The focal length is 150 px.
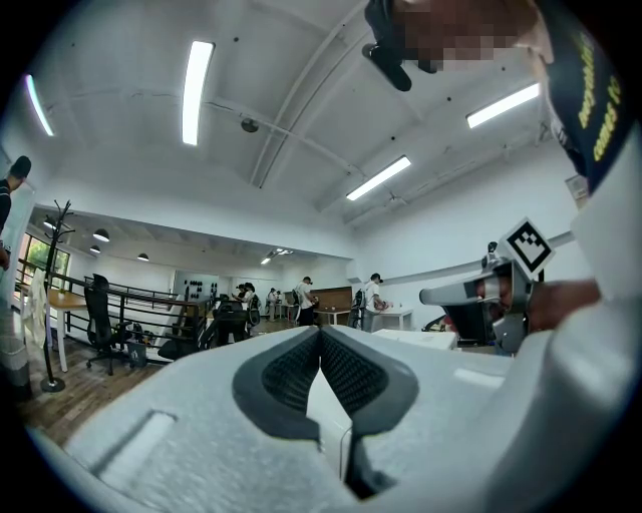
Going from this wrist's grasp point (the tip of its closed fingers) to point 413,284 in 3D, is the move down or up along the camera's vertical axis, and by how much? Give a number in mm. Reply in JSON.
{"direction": "down", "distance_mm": 629}

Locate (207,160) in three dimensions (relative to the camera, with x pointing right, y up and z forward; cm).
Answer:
(-221.3, 180.2, 226.0)

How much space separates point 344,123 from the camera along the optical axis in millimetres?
1861

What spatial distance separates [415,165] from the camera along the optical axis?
7.816ft

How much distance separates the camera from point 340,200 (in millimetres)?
3572

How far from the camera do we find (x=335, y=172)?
2.827 metres

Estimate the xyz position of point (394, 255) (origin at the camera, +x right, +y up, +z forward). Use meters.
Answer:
(1.747, -0.069, 3.375)

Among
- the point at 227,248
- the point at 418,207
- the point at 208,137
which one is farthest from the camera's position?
the point at 227,248

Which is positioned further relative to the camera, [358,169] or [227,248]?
[227,248]

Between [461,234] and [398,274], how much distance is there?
5.131ft

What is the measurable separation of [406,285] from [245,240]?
3.512 meters

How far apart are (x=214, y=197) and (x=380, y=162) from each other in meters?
3.196

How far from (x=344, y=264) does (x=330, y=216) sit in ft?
5.178

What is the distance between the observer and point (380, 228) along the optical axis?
12.337 ft

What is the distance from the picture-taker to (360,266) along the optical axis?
413.6cm

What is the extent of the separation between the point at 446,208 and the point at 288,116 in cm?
329.8

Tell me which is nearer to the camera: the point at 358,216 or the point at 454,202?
the point at 454,202

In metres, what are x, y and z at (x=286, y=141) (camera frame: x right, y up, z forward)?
(-0.535, 1.730, 2.005)

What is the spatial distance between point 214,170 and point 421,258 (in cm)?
465.3

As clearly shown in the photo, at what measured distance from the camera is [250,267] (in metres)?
5.142

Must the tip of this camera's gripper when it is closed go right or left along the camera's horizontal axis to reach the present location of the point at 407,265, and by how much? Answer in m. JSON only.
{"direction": "right", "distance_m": 1.924}

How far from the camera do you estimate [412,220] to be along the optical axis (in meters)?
3.091

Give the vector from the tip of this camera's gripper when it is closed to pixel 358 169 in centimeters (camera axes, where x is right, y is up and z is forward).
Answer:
(61.4, 143.3, 216.7)

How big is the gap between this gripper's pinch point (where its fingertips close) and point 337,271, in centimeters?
489.4

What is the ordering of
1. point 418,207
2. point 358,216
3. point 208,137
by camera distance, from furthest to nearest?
1. point 358,216
2. point 418,207
3. point 208,137

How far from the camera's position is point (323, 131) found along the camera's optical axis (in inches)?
78.61
